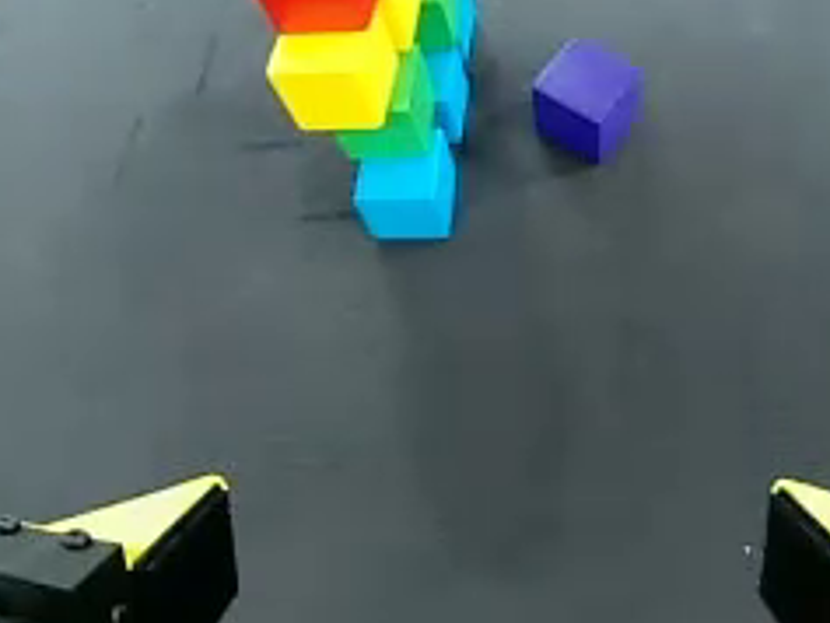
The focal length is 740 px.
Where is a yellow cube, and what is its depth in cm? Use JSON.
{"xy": [334, 75], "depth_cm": 20.9}
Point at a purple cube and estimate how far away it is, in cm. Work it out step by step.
Location: (590, 85)
Edge pixels: (562, 145), (609, 51)
Apparent size = sqrt((609 - 562)**2 + (145 - 51)**2) = 105 px
True size ~ 4.0 cm
Distance from the camera = focal length * true size / apparent size = 740 * 4.0 / 105 = 28.2 cm
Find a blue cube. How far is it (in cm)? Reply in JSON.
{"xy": [404, 197], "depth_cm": 25.6}
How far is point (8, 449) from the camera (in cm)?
25.8
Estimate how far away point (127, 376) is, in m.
0.269
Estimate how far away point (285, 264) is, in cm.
28.4
